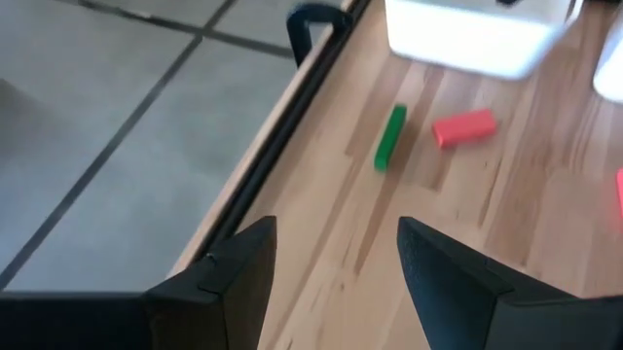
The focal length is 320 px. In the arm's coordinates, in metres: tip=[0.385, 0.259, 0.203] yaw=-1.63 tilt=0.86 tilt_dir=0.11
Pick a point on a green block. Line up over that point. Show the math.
Green block: at (390, 138)
Spot straight below the gripper: (371, 305)
Gap right in the image ≈ 0.036 m
Gap up in the image ≈ 0.166 m
Image right, in the arm's axes = (cos(yaw), sin(yaw)) = (cos(-1.63), sin(-1.63)) = (-0.059, -0.998)
Image up, in the arm's axes = (-sin(yaw), cos(yaw)) = (0.998, -0.059)
Move = gap right · image right + gap up · image up = 0.036 · (-0.059, -0.998) + 0.166 · (0.998, -0.059) = (0.164, -0.046) m
New position = tip + move = (0.385, 0.259) + (0.164, -0.046) = (0.549, 0.213) m
Length of the move = √(0.164² + (-0.046)²) = 0.170 m
Lined up to begin with (within 0.02 m)? 0.170 ≥ 0.02, so no
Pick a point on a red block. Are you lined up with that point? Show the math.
Red block: at (463, 126)
Spot straight below the gripper: (371, 305)
Gap right in the image ≈ 0.117 m
Gap up in the image ≈ 0.177 m
Image right, in the arm's axes = (cos(yaw), sin(yaw)) = (cos(-1.63), sin(-1.63)) = (-0.059, -0.998)
Image up, in the arm's axes = (-sin(yaw), cos(yaw)) = (0.998, -0.059)
Move = gap right · image right + gap up · image up = 0.117 · (-0.059, -0.998) + 0.177 · (0.998, -0.059) = (0.170, -0.127) m
New position = tip + move = (0.385, 0.259) + (0.170, -0.127) = (0.555, 0.132) m
Length of the move = √(0.170² + (-0.127)²) = 0.212 m
Lined up (within 0.02 m)? 0.212 ≥ 0.02, so no
